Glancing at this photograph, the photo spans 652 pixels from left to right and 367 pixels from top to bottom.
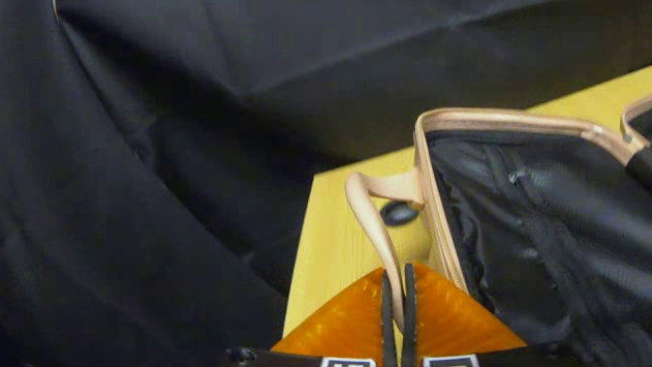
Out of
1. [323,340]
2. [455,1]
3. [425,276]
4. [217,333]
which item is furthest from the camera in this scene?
[217,333]

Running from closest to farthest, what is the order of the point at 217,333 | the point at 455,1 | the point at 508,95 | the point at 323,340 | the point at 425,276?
the point at 323,340 < the point at 425,276 < the point at 455,1 < the point at 508,95 < the point at 217,333

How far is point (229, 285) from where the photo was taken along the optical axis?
0.54 meters

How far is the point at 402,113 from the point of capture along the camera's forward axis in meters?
0.42

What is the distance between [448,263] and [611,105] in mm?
432

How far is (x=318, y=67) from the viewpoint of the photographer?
395mm

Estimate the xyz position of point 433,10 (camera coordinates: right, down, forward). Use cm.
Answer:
(12.3, -23.7, 32.9)

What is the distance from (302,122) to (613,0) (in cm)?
51.3

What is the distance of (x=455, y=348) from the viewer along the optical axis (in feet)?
0.25

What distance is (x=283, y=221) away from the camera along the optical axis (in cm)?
57.5

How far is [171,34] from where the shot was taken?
14.95 inches

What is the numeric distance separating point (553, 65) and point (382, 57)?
0.25 m

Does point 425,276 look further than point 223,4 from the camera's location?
No

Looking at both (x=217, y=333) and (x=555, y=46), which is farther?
(x=217, y=333)

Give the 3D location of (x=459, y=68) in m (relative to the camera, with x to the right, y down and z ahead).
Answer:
(0.170, -0.167, 0.372)

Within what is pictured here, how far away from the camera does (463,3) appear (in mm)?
316

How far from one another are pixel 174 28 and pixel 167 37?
17 millimetres

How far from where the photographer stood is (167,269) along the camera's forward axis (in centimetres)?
47.5

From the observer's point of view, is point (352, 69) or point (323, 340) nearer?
point (323, 340)

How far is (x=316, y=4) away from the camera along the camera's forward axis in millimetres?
346

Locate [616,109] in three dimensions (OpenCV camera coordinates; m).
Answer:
(0.418, -0.105, 0.326)

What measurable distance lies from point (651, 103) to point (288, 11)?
461mm

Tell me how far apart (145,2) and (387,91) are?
38.6 cm
